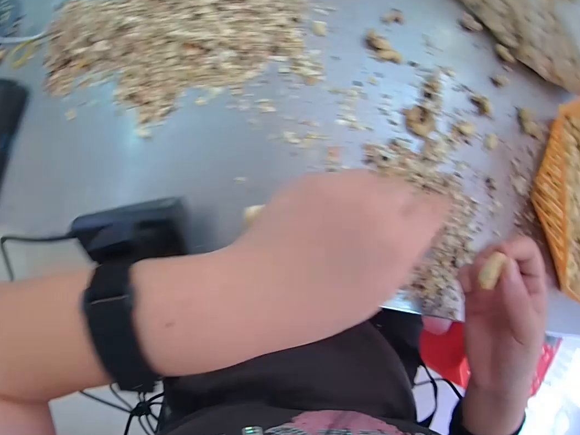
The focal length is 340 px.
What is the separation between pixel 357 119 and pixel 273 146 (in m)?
0.076

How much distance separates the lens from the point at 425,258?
0.899 ft

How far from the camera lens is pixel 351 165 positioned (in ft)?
0.894

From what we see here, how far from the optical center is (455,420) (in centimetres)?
24.8

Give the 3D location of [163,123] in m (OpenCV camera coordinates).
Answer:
(-0.101, -0.079, 0.259)

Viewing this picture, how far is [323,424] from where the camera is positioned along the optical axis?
0.204 m

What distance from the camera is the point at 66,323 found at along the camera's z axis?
125mm

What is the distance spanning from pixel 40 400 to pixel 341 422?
198 mm

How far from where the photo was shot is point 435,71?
0.918 feet

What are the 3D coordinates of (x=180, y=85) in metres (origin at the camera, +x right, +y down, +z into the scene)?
(-0.087, -0.112, 0.259)

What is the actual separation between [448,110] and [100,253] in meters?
0.304

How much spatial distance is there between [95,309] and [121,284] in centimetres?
1.7

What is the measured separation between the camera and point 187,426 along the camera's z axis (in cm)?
21.2

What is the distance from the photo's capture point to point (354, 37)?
0.905 feet

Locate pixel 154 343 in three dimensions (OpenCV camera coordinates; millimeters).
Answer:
(-59, 56, 134)

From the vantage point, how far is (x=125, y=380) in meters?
0.133

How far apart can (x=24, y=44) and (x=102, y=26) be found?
0.407 ft
